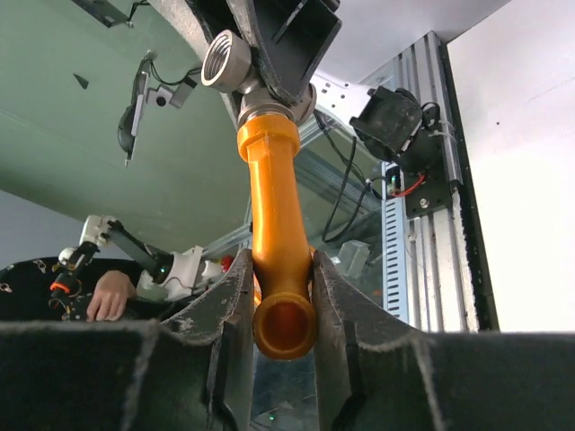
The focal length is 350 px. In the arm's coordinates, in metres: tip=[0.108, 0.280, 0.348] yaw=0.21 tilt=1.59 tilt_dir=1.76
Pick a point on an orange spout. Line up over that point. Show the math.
Orange spout: at (280, 269)
Where the gripper would land: (570, 387)
Error right in the picture ≈ 0.016 m (measured in the arm's xy plane; from this camera angle, the point appears left of the landing spot)
Error up in the picture ≈ -0.021 m (measured in the arm's xy plane; from this camera angle, the point appears above the landing spot)
Picture right, in the arm's axes = (cos(yaw), sin(yaw)) = (cos(0.21), sin(0.21)) = (0.978, 0.208)
Picture up, in the arm's axes = (-sin(yaw), cos(yaw)) = (-0.208, 0.978)
Move = error right * picture right + error up * picture up = 0.016 * (0.978, 0.208) + (-0.021) * (-0.208, 0.978) = (0.020, -0.017) m
Goal = tip + move = (0.108, 0.280) + (0.020, -0.017) = (0.128, 0.263) m
Distance to move = sqrt(0.020^2 + (-0.017)^2) = 0.026 m
Lined up before moving (within 0.02 m)? 0.026 >= 0.02, so no
